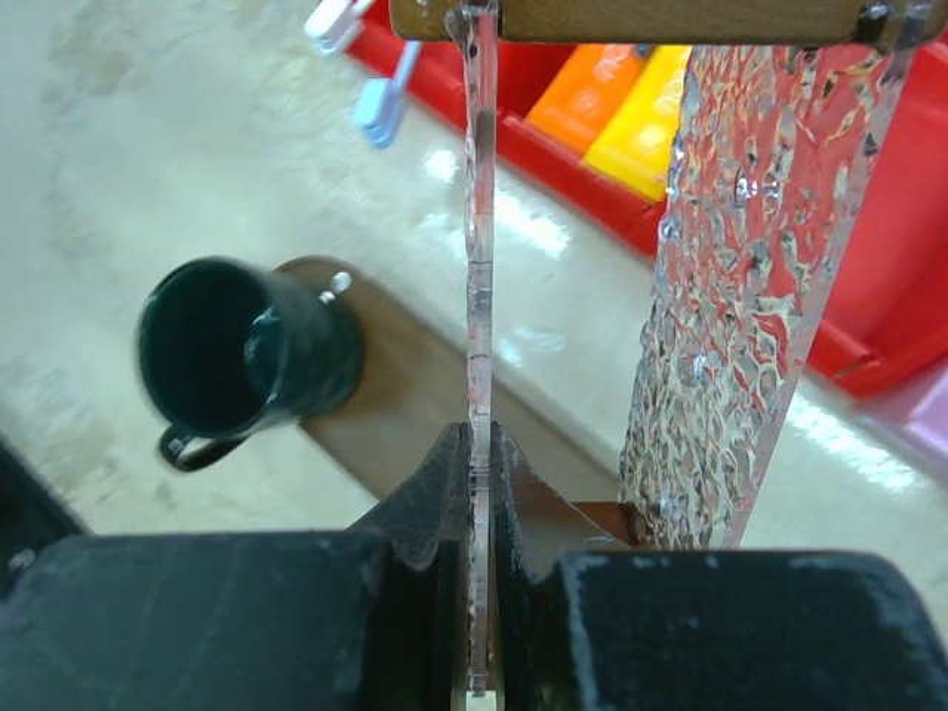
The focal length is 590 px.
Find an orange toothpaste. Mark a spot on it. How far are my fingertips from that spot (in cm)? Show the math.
Where the fingertips would meet: pixel (480, 434), depth ≈ 14.9 cm
Orange toothpaste: pixel (587, 92), depth ≈ 29.8 cm
Ahead = object depth − fingertip depth = 29.8 − 14.9 = 14.9 cm
Right of the fingertips ≈ 5.4 cm
Down from the fingertips ≈ -15.8 cm
Distance = √(ahead² + right² + down²) = √(14.9² + 5.4² + (-15.8)²) = 22.4 cm
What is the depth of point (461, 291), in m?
0.362
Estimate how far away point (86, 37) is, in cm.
45.0
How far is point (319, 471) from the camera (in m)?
0.392
